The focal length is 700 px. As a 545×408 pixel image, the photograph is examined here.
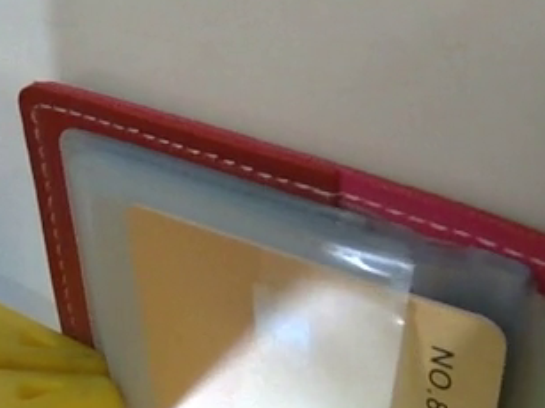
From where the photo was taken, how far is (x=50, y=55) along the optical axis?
0.388ft

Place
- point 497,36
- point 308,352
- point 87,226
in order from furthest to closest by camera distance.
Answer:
point 87,226, point 308,352, point 497,36

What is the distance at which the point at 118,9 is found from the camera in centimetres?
10.3

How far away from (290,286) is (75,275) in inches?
1.99

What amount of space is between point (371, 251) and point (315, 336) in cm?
1.5

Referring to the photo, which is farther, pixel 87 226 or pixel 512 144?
pixel 87 226

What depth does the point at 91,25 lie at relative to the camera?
4.27 inches

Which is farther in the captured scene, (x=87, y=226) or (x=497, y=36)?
(x=87, y=226)

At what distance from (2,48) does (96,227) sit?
37 mm

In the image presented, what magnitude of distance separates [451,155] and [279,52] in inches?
0.98

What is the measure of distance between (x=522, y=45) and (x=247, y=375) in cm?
5.9

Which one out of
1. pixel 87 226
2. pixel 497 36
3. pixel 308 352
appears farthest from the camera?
pixel 87 226

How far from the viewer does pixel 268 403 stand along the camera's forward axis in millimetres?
98

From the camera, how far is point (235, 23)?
0.090 m

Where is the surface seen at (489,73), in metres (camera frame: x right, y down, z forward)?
(0.021, -0.013, 0.069)

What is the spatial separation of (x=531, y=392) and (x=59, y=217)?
0.083m

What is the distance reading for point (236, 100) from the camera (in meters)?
0.094

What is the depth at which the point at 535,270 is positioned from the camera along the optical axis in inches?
2.73

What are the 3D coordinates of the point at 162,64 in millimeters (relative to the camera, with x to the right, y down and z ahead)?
(-15, -19, 101)

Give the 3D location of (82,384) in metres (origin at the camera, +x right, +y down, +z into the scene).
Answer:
(-0.030, 0.029, 0.112)

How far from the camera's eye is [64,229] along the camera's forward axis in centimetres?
12.2

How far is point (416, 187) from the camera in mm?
79

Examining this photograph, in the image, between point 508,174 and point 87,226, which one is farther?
point 87,226
